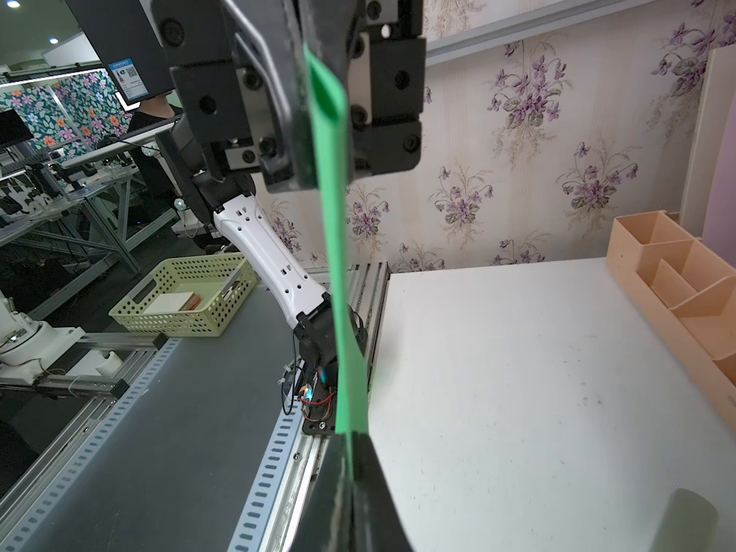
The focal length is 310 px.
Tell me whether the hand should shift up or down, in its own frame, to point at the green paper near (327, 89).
It's up in the gripper's frame.

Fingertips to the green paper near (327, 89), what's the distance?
Distance is 3.6 inches.

